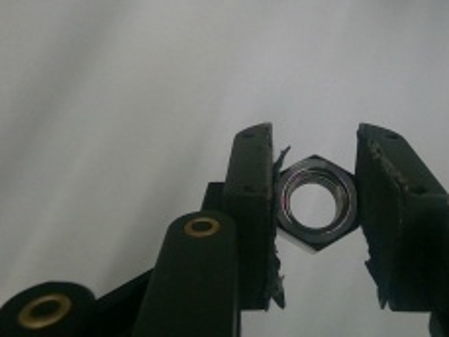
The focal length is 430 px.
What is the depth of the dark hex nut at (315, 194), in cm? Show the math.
True size ~ 2.0 cm
Edges: (313, 155), (319, 249)
Size in pixels = sqrt((319 - 313)**2 + (249 - 155)**2) = 94 px
Depth = focal length * true size / size in pixels = 430 * 2.0 / 94 = 9.1 cm
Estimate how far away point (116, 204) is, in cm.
15.5
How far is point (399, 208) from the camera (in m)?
0.076
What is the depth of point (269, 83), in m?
0.180
